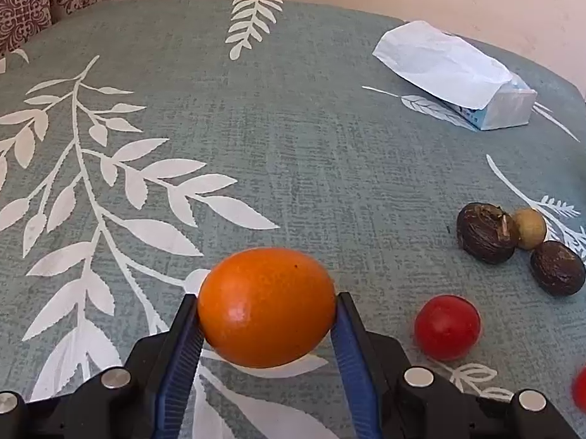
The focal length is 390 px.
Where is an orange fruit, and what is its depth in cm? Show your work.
Position in the image: (265, 305)
Edge pixels: (197, 308), (335, 308)
Size in the image = 335 - 197 = 138 px
True size ≈ 3.8 cm
Depth = focal length × true size / size in the image = 390 × 3.8 / 138 = 10.7 cm
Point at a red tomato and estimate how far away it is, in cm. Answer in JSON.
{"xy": [448, 324], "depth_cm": 14.3}
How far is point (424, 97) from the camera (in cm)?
34.8
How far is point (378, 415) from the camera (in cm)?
6.8
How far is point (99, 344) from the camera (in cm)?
14.3
